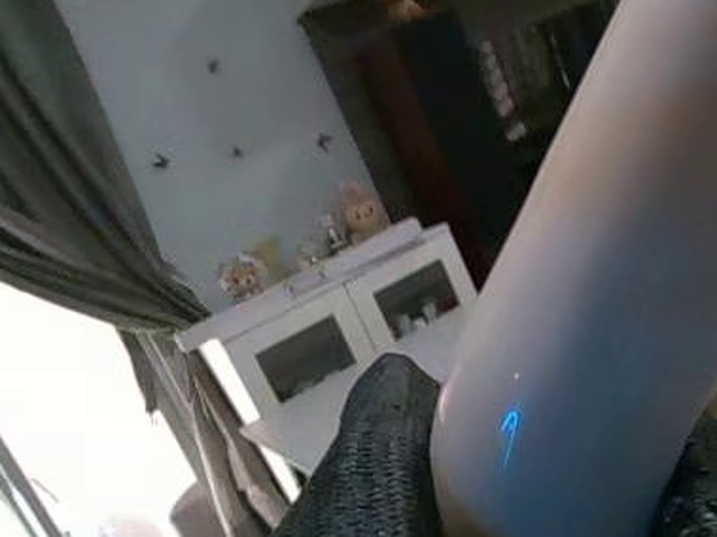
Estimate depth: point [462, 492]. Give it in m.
0.068 meters
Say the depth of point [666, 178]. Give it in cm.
6.2 centimeters
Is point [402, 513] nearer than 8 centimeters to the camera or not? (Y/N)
Y
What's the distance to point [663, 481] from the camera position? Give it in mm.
65 millimeters
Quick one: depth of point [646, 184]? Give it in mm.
63 millimeters
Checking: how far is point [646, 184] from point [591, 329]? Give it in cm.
1.3 centimeters
